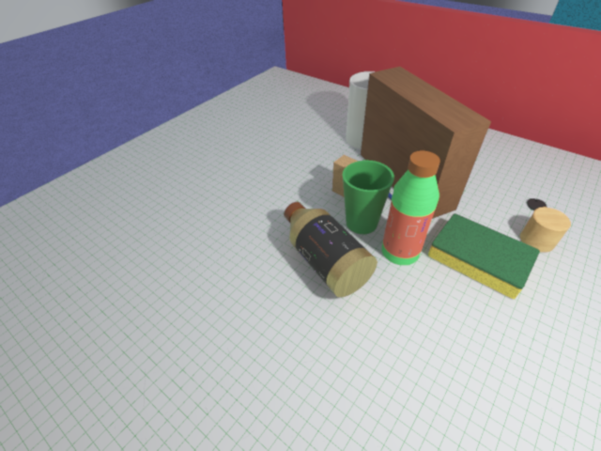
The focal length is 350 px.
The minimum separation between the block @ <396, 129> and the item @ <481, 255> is 23 millimetres.
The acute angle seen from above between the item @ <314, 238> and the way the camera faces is 31°.
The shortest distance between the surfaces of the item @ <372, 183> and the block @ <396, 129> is 53 millimetres.
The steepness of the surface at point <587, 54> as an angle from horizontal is 90°.
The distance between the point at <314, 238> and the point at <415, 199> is 122 millimetres.
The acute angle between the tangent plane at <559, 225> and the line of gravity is 88°.
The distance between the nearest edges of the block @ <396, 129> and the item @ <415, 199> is 48 millimetres.
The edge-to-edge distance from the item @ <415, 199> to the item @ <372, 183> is 13 millimetres.
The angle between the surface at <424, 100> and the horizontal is 0°.
